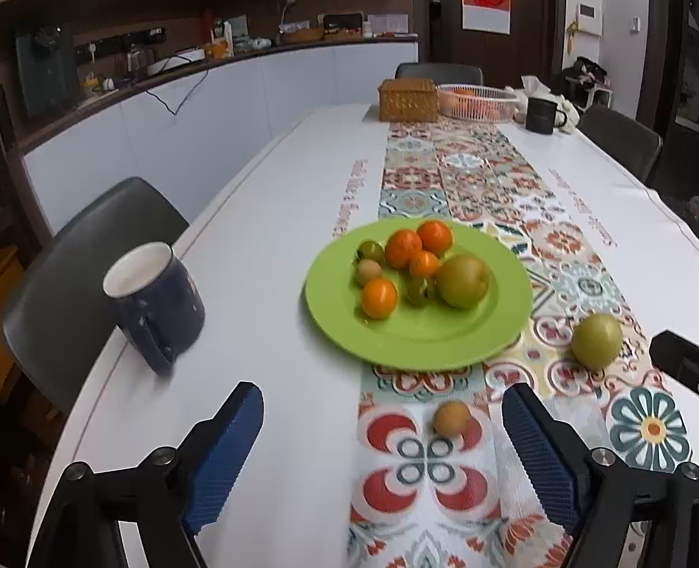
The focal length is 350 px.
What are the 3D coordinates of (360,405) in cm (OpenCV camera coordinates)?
(0.7, 9.3, 25.3)

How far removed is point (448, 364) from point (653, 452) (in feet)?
0.649

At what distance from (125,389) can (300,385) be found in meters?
0.185

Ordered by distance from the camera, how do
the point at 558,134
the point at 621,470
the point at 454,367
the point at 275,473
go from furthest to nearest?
the point at 558,134 → the point at 454,367 → the point at 275,473 → the point at 621,470

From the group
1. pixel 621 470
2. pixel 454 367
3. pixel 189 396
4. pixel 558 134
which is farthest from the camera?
pixel 558 134

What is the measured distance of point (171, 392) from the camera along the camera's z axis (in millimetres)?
275

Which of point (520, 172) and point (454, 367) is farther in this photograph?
point (520, 172)

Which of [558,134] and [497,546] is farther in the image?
[558,134]

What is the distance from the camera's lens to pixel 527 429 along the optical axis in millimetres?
87

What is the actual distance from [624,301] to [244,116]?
1.760 m

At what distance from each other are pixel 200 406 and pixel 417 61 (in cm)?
196.6

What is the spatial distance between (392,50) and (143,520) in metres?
2.049

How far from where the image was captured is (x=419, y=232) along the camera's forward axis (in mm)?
361

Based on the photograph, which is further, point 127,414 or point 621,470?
point 127,414

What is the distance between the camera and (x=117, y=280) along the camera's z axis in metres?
0.278

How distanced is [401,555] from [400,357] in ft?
0.487

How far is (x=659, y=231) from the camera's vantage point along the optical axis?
0.399m

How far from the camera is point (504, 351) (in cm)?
27.5

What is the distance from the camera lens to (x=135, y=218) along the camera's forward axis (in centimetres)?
46.0

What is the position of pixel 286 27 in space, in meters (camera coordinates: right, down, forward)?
(-0.430, -1.586, 1.687)

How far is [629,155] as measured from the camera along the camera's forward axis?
616mm

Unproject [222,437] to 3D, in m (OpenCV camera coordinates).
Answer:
(-0.036, 0.041, 0.083)

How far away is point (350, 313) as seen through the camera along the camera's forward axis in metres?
0.316
